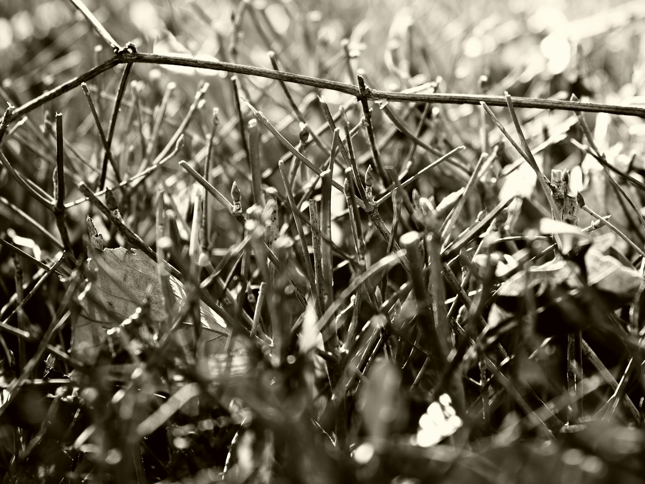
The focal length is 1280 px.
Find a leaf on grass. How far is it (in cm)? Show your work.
Position in the image: (131, 295)
Edge pixels: (85, 291), (228, 330)
Span in the image = sqrt((228 - 85)^2 + (330 - 291)^2) = 148 px
Real span: about 3.9 cm
Distance = focal length * real span / span in the image = 1280 * 3.9 / 148 = 33.7 cm
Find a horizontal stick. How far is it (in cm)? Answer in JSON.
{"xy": [477, 96], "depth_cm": 35.7}
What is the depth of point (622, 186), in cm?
40.9
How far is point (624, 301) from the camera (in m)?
0.324
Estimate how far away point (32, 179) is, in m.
0.424
